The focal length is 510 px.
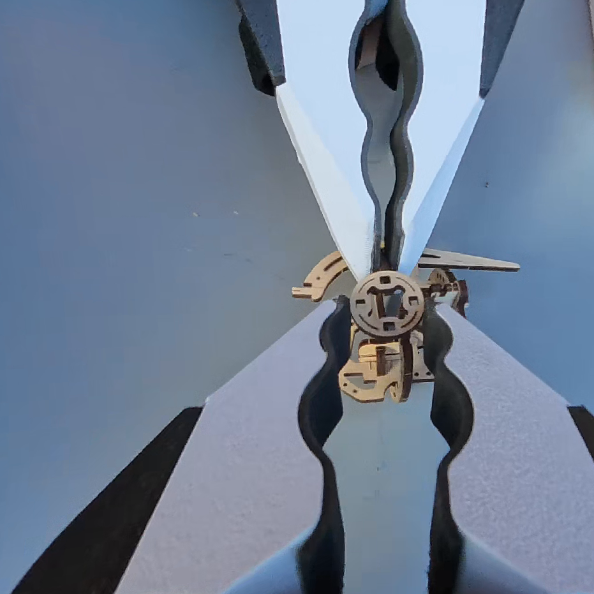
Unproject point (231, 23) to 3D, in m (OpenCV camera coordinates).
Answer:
(-0.027, -0.128, 0.272)

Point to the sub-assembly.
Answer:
[372,373]

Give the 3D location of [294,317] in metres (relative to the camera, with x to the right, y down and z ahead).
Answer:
(0.001, 0.010, 0.211)

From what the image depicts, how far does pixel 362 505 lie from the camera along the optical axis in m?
0.180

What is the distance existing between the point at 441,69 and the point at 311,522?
0.133 metres

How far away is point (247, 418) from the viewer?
94mm

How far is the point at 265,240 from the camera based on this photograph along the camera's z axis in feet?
0.739

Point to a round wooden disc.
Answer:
(387, 305)

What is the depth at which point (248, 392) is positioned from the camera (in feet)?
0.331

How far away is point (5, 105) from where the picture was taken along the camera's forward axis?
25.7 cm

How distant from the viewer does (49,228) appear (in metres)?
0.232

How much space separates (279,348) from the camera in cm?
11.4

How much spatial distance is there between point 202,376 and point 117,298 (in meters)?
0.046

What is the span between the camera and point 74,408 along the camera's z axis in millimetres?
202
